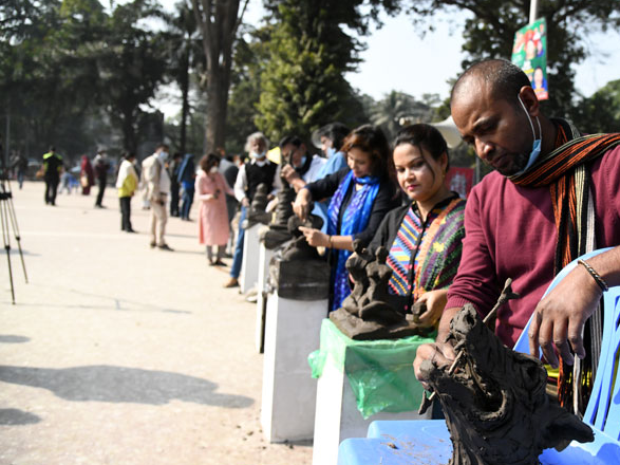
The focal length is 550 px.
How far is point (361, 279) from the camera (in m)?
2.750
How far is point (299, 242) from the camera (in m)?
3.698
